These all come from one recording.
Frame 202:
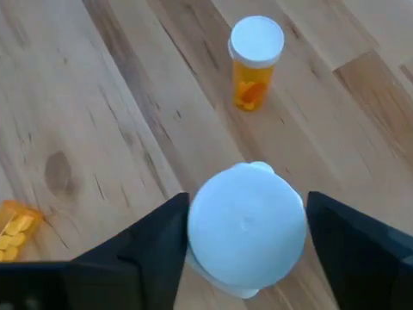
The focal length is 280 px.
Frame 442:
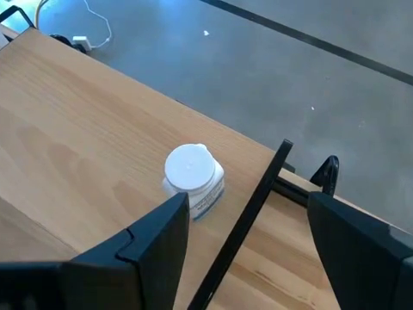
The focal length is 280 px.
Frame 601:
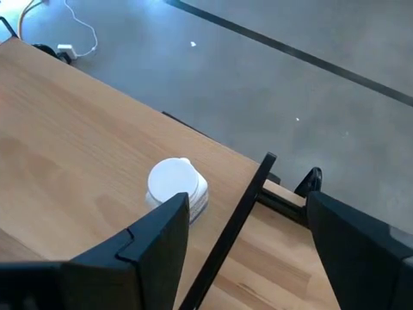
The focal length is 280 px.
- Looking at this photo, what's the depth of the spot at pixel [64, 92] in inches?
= 14.3
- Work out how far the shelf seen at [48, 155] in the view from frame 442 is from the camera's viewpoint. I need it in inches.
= 12.8
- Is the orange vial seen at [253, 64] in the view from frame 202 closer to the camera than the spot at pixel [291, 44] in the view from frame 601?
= Yes
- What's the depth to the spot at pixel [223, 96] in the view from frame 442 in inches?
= 61.9
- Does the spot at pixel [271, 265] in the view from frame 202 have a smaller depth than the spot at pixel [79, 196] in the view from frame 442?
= Yes
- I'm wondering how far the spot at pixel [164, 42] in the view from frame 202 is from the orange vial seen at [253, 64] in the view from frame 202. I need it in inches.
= 3.8
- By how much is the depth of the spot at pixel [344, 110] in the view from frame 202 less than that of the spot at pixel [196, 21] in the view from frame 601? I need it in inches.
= 67.7
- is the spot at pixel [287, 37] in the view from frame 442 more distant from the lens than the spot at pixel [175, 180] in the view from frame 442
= Yes
